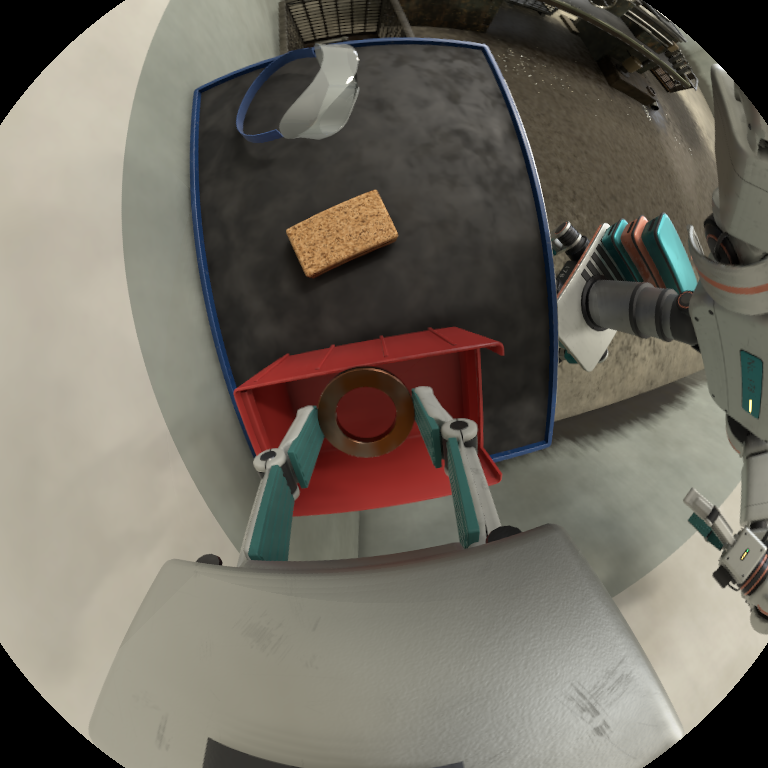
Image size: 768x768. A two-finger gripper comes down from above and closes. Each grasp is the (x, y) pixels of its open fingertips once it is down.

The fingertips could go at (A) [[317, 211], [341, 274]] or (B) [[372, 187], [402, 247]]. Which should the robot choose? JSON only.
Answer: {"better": "A", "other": "off_balance"}

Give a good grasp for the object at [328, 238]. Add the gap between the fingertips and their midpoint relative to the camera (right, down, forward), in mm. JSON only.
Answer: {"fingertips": [[328, 206], [357, 267]], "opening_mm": 84, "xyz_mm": [-47, -170, 286]}

